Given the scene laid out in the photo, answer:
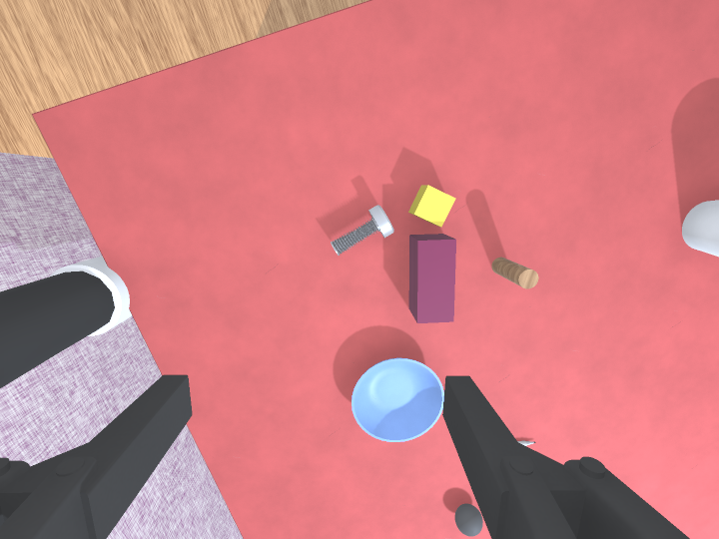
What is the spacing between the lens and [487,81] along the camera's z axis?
0.41m

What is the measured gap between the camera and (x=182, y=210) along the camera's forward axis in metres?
0.42

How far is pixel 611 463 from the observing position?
21.25 inches

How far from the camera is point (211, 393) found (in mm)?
480

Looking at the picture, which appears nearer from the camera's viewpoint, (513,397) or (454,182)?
(454,182)

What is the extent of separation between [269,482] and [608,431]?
1.659ft

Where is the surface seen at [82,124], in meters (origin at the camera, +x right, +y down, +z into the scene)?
(-0.312, -0.163, 0.399)

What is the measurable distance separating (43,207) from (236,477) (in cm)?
49.8

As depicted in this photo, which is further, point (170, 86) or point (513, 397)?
point (513, 397)

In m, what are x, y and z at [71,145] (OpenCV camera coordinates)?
(-0.327, -0.141, 0.403)

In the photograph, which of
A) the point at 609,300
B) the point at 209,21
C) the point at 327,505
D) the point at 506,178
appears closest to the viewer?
the point at 506,178

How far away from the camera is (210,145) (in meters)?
0.41

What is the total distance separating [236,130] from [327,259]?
0.600ft

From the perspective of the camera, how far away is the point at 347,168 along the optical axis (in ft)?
1.39

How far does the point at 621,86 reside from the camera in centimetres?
42.0

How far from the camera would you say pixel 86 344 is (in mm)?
537

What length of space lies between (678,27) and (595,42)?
9.8cm
